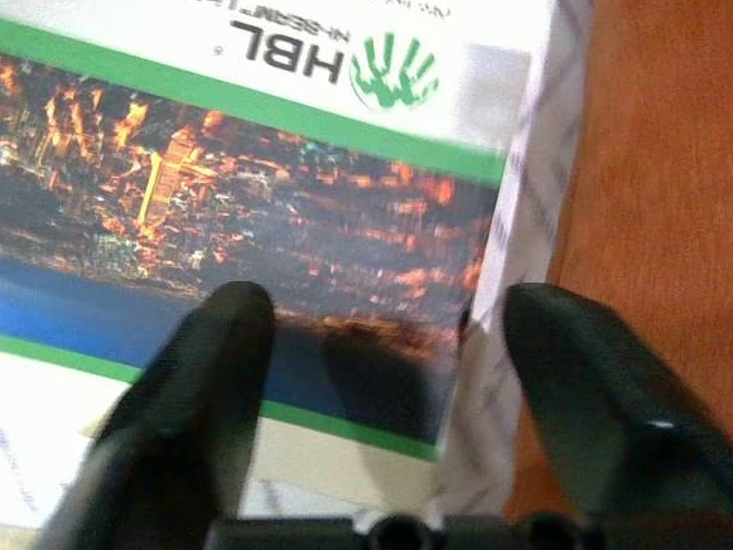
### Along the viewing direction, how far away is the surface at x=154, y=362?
I'd estimate 7.1 cm.

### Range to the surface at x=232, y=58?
Maybe 12.8 cm.

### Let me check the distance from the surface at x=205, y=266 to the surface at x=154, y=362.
I get 5.5 cm.

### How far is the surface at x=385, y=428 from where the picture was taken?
I'd estimate 12.3 cm.

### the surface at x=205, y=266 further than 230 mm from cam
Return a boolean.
False

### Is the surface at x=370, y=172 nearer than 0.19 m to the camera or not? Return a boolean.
True

